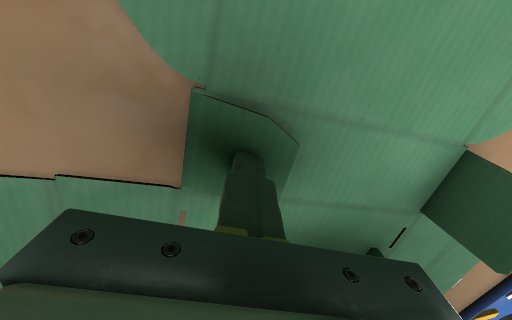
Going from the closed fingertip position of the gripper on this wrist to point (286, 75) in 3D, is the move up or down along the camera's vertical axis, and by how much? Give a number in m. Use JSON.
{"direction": "up", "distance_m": 0.058}

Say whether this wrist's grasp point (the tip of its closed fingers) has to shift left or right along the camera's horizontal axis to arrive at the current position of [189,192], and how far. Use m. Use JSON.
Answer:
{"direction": "left", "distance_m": 0.046}

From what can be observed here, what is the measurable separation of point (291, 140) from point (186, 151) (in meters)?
0.073

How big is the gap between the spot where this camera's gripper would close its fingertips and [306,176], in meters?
0.056

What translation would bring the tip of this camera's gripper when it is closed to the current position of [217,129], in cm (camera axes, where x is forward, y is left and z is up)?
(-0.9, 1.9, 2.4)

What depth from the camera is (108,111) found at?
134 mm

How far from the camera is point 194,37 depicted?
4.72 inches

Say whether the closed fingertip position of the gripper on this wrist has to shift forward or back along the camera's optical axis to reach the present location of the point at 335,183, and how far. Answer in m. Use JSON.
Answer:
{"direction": "forward", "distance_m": 0.037}

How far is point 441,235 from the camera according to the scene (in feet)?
0.840

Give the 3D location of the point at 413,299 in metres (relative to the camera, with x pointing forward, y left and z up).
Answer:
(0.060, -0.044, -0.039)

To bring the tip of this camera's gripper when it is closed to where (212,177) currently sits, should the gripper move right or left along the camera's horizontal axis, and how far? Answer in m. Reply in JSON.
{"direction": "left", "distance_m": 0.026}

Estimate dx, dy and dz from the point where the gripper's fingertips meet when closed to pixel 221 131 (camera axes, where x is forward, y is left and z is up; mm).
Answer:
(-9, 17, 23)

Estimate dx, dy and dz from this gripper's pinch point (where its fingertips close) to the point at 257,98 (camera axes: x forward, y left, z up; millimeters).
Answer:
(-10, -7, 45)

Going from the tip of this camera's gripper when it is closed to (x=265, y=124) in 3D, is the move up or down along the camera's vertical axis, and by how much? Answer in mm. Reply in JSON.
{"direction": "up", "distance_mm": 27}

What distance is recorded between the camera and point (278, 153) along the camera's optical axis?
0.148m

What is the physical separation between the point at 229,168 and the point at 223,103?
46 millimetres

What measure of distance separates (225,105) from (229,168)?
1.77 inches

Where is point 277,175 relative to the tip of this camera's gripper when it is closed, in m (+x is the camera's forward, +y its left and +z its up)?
(0.003, -0.022, -0.007)

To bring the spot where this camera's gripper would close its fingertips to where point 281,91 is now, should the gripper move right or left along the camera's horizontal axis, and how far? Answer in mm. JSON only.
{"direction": "right", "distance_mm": 23}

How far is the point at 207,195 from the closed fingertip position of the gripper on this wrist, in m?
0.046
